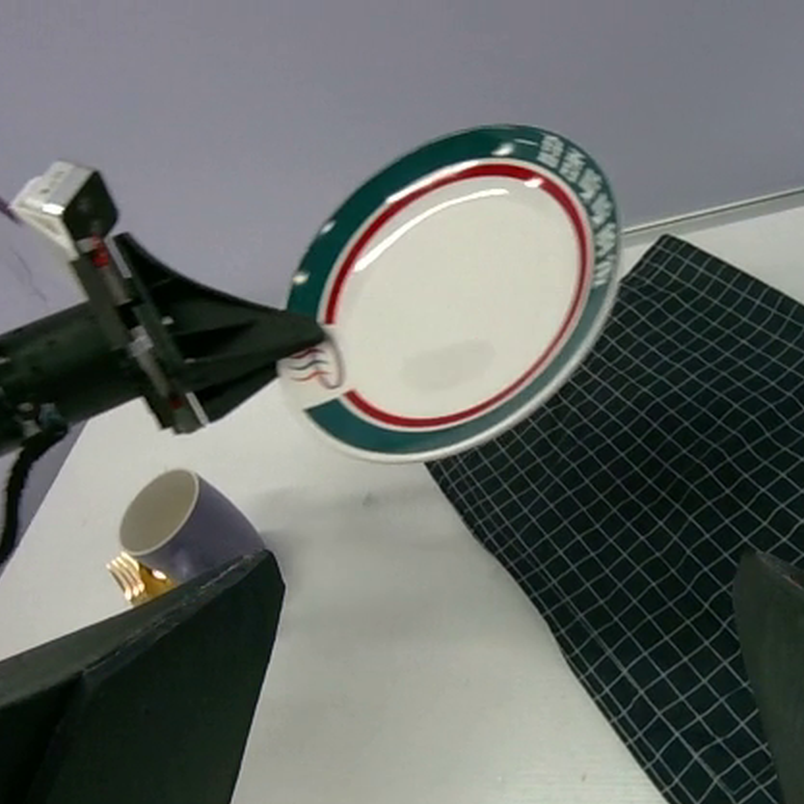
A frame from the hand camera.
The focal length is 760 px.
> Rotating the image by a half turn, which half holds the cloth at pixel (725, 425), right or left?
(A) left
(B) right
(A)
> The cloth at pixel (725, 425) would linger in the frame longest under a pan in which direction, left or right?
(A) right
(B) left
(A)
